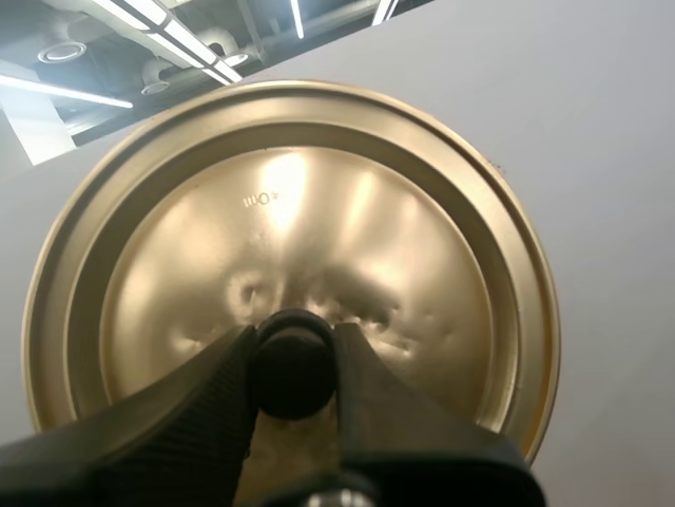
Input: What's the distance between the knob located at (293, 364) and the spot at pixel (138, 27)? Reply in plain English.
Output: The real-world distance between the knob located at (293, 364) and the spot at pixel (138, 27) is approximately 323 cm.
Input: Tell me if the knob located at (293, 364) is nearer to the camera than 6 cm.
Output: Nope.
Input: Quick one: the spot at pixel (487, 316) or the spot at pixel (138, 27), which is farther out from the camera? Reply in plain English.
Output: Of the two, the spot at pixel (138, 27) and the spot at pixel (487, 316), the farther is the spot at pixel (138, 27).
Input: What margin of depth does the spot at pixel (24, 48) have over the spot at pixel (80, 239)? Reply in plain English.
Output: From the camera, the spot at pixel (24, 48) is more distant than the spot at pixel (80, 239) by 258 cm.
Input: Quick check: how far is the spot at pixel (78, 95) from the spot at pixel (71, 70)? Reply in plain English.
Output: The spot at pixel (78, 95) and the spot at pixel (71, 70) sit about 17 cm from each other.
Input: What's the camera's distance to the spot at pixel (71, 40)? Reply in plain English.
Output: The spot at pixel (71, 40) is at a depth of 273 cm.
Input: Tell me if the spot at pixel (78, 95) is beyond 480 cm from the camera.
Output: Nope.
